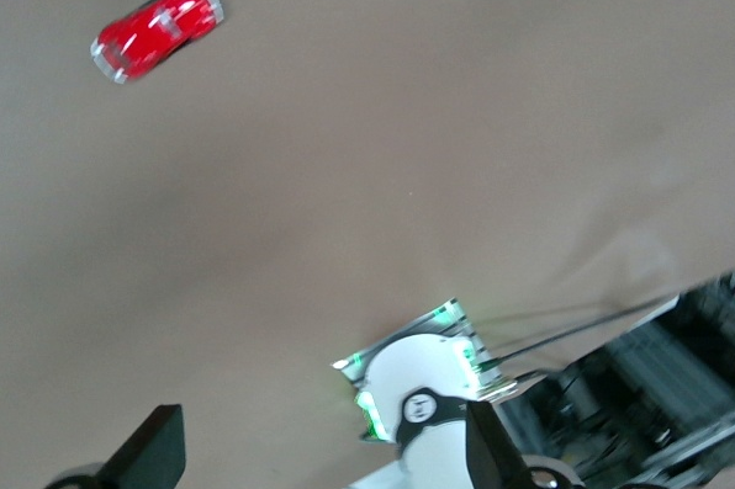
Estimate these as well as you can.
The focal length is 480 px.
How far is the toy at 138,41 from the end effector fingertips? Tell me briefly.

37.5 cm in a straight line.

